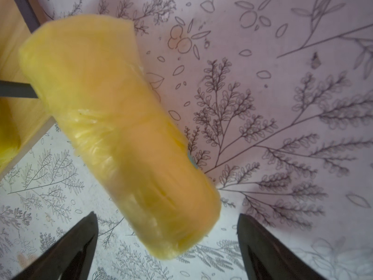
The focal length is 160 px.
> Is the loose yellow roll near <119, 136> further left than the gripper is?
yes
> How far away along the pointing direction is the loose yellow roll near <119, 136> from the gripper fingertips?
roughly 10mm
